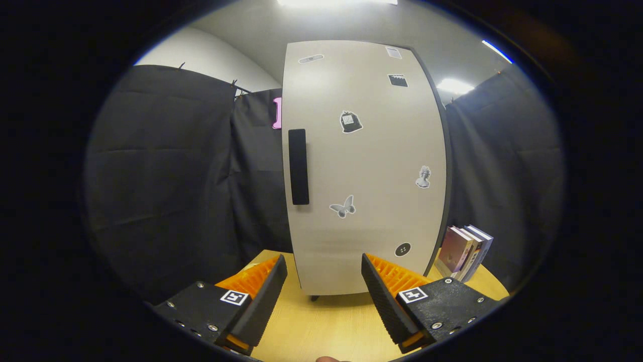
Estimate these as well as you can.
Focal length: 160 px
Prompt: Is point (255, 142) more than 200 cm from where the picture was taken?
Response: no

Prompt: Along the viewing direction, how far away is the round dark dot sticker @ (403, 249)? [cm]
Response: approx. 27.8 cm

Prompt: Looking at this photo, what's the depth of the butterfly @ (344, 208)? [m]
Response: approx. 0.258 m

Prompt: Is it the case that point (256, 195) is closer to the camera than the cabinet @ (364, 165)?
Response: no

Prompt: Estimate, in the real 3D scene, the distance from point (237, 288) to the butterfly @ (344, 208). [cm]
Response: approx. 20.4 cm

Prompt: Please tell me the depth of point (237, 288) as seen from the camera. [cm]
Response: approx. 8.1 cm

